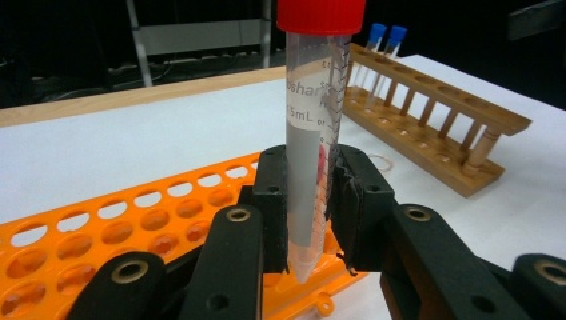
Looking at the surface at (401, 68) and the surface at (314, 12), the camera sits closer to the surface at (314, 12).
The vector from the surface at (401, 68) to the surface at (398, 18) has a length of 44.1 inches.
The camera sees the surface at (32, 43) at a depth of 58.2 inches.
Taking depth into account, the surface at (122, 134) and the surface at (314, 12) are 13.5 inches apart.
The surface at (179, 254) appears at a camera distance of 6.7 inches.
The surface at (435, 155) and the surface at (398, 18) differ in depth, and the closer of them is the surface at (435, 155).
